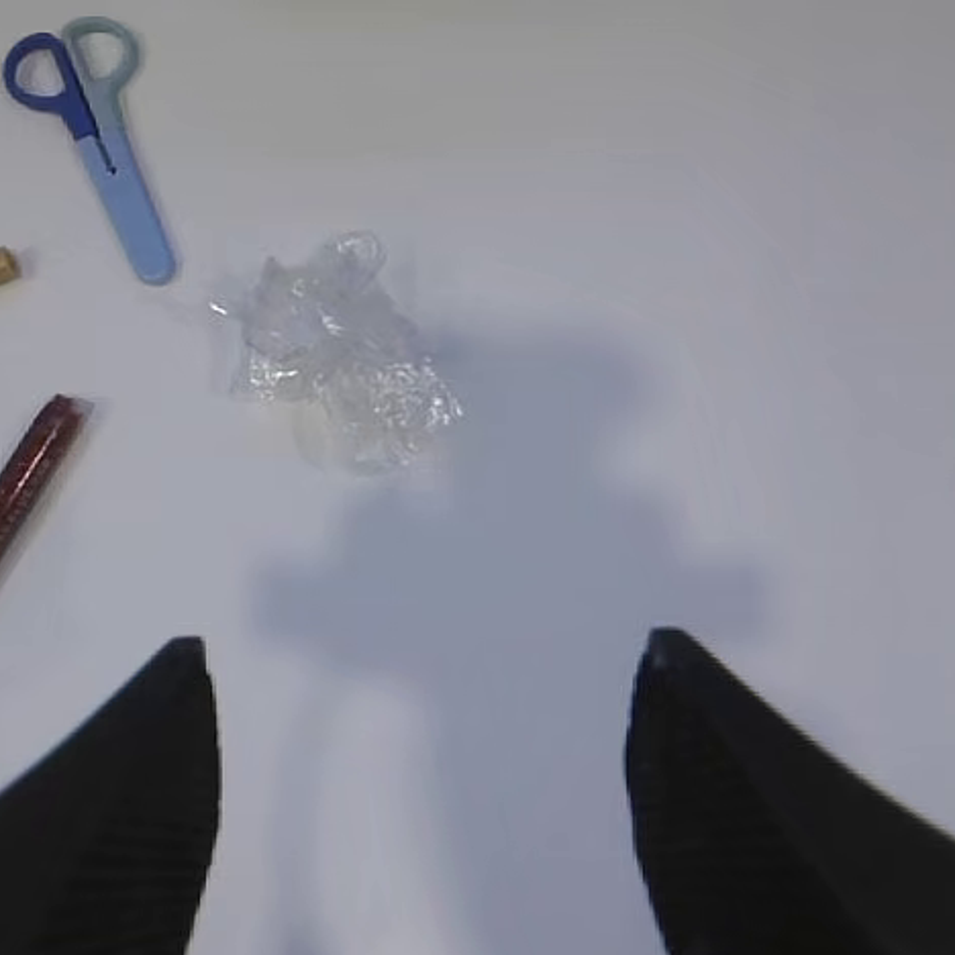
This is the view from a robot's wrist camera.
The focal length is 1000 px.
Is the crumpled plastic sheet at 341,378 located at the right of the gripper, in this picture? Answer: No.
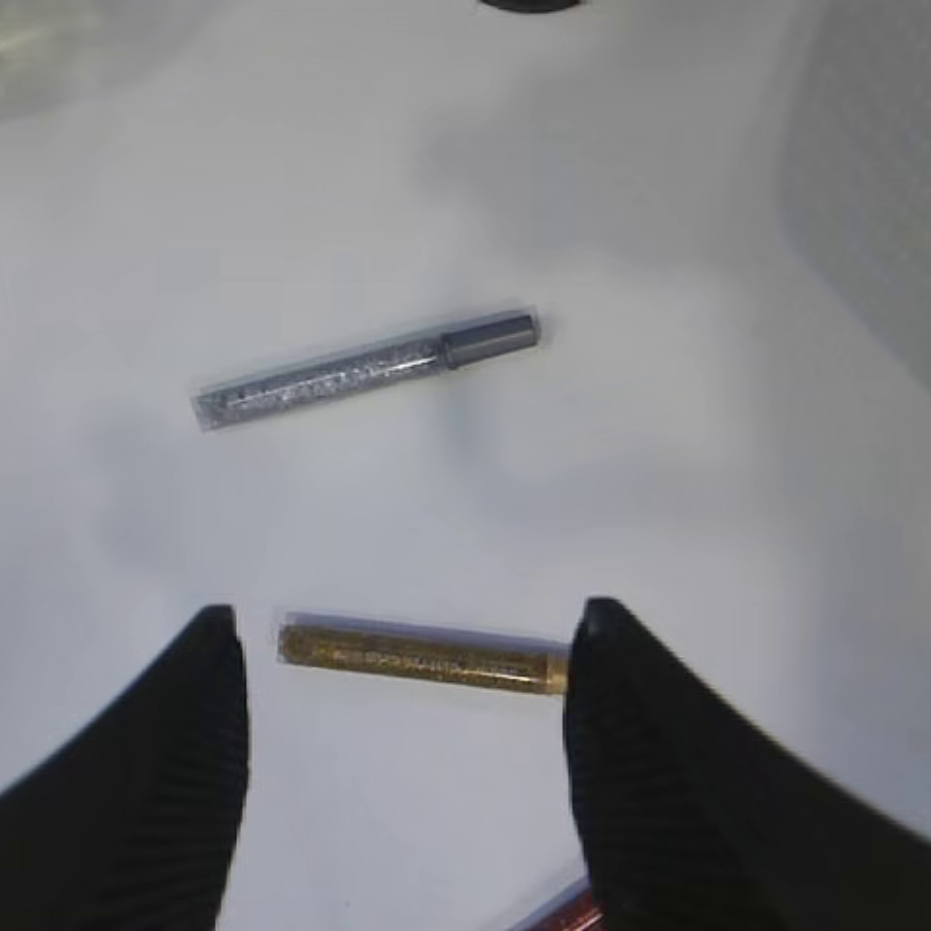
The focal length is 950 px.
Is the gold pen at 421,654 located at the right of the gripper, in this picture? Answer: Yes.
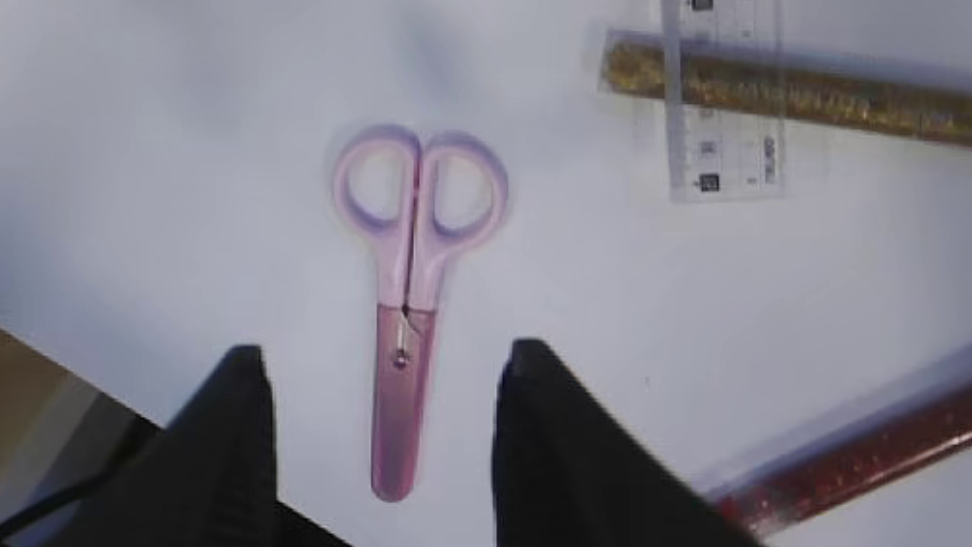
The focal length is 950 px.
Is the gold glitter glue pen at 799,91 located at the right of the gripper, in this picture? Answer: Yes.
